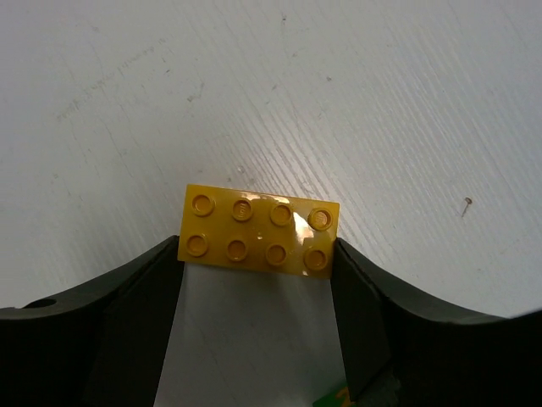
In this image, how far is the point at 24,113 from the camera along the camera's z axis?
156 millimetres

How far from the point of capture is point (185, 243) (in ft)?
0.449

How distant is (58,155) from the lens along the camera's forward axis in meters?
0.155

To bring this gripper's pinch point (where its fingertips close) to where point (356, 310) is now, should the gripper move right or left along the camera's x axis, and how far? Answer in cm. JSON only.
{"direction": "right", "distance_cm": 3.3}

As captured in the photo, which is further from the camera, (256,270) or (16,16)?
(16,16)

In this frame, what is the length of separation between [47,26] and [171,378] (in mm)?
176

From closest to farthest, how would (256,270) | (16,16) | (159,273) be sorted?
(159,273), (256,270), (16,16)

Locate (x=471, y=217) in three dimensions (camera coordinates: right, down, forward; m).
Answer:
(0.094, 0.004, 0.154)

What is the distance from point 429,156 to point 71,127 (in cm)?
17.0

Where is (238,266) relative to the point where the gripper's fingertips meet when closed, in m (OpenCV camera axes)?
(-0.007, 0.008, -0.011)

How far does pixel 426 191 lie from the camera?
6.10 inches

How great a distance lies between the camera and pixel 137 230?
152 mm

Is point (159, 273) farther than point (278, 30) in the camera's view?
No

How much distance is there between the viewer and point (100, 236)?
152 millimetres

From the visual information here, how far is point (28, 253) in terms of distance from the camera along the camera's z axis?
5.96 inches

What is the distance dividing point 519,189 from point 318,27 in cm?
12.3

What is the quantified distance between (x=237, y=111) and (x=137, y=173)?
0.181 feet

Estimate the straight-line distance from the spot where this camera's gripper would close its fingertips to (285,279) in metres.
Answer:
0.020

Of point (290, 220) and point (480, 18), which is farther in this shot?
point (480, 18)

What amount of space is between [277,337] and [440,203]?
98 millimetres

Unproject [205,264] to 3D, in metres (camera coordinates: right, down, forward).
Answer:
(-0.030, 0.026, 0.152)

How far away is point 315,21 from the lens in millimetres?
160

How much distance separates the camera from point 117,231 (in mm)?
152

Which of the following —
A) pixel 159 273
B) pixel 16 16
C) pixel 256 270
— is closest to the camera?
pixel 159 273

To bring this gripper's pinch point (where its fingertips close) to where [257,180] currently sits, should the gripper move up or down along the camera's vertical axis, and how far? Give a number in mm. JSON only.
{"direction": "up", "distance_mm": 30}

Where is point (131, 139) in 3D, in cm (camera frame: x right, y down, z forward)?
(-6.6, -3.2, 15.5)

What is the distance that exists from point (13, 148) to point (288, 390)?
17.0 cm
